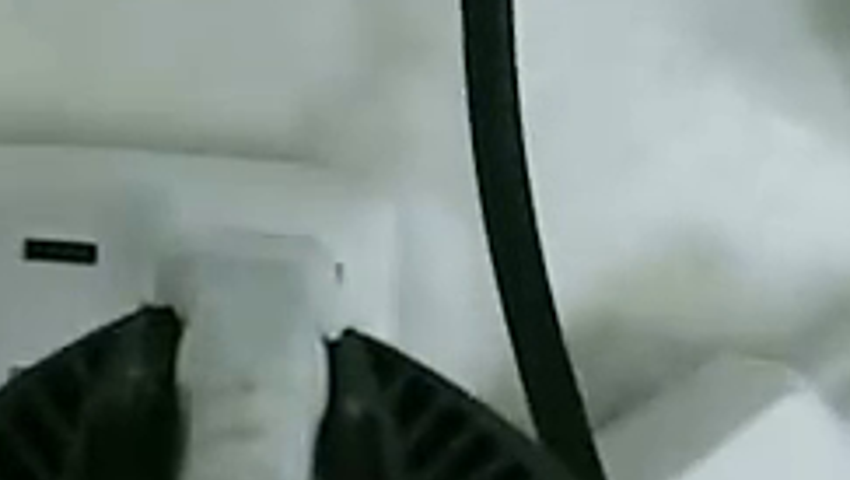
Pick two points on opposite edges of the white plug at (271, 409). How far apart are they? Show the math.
Real size ≈ 1.2 cm
Opposite edges: (180, 409), (323, 409)
Size in pixels = 323 − 180 = 143 px
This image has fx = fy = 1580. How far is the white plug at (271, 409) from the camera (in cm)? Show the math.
Distance = focal length × real size / size in pixels = 1580 × 1.2 / 143 = 13.3 cm
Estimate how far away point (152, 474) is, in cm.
12.6
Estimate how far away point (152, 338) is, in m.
0.131
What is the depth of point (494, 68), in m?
0.159
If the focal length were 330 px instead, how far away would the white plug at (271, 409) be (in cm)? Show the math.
Distance = focal length × real size / size in pixels = 330 × 1.2 / 143 = 2.8 cm
